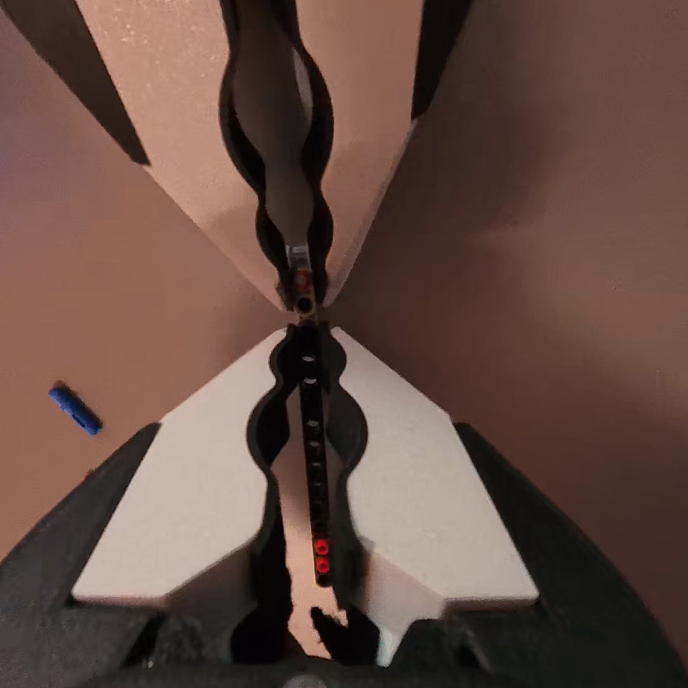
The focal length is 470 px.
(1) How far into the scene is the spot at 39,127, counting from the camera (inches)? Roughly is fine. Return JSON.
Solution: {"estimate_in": 6}
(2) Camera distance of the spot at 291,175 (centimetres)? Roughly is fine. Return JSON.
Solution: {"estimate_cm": 16}
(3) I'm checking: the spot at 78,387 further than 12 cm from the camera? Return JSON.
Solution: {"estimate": true}
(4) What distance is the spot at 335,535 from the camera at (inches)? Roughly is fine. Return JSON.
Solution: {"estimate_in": 3}
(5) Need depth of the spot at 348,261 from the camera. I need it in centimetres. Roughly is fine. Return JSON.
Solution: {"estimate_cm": 14}
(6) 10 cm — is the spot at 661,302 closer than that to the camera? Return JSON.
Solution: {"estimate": false}
